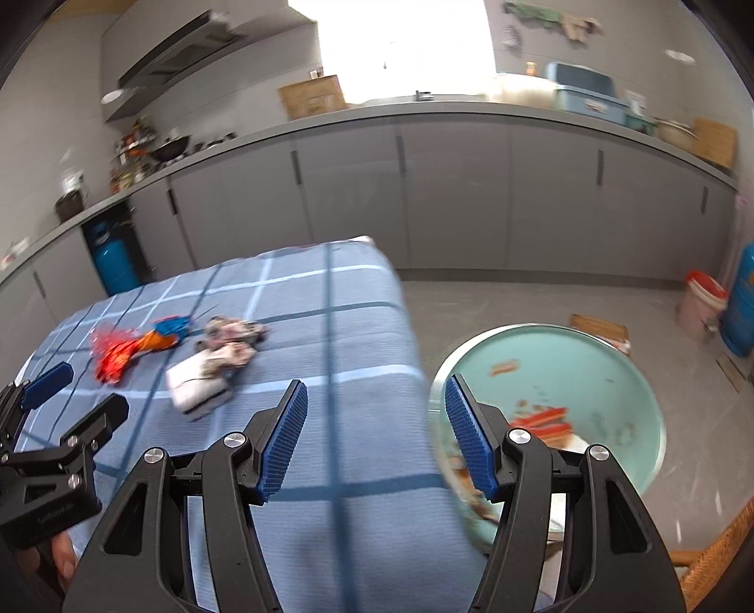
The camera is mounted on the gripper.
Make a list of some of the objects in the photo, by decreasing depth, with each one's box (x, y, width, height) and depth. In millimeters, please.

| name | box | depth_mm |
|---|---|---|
| black wok | [149, 136, 41, 27] | 1279 |
| cardboard box | [278, 75, 69, 45] | 1207 |
| light green trash bin | [429, 324, 236, 226] | 221 |

